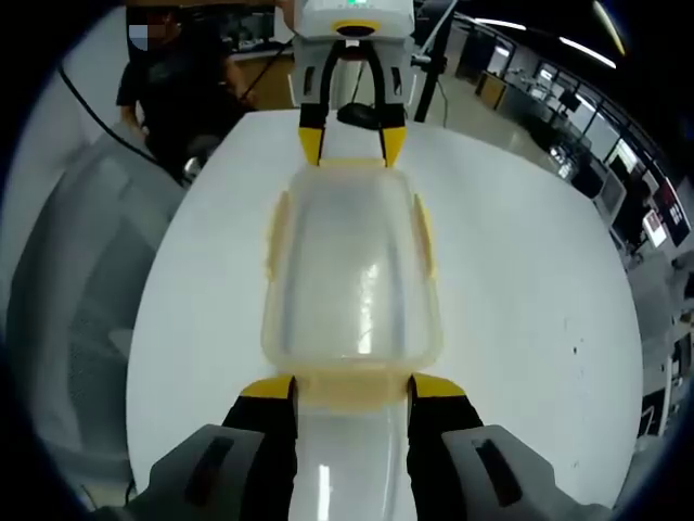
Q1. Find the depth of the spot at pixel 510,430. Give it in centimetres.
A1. Around 15.5 cm

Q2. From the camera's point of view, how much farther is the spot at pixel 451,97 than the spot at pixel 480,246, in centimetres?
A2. Around 247.3 cm

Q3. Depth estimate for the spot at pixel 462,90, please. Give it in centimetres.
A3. Around 315.2 cm

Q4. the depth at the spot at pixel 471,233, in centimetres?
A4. Around 27.6 cm

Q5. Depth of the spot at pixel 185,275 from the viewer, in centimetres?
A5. Around 20.6 cm

